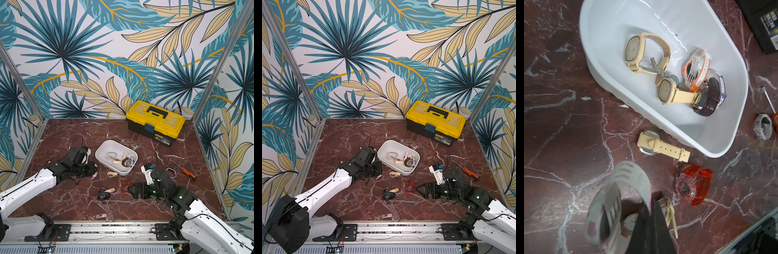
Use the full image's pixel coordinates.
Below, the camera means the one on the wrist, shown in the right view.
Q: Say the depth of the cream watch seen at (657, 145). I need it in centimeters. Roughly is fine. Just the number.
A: 20
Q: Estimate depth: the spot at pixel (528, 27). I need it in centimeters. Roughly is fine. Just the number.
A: 15
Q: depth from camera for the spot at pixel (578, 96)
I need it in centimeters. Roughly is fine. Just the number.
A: 17
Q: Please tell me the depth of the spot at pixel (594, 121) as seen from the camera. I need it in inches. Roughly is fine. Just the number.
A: 7
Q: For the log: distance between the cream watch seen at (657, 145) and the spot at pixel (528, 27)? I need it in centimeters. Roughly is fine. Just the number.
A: 19
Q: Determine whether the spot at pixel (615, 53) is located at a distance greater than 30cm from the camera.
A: no
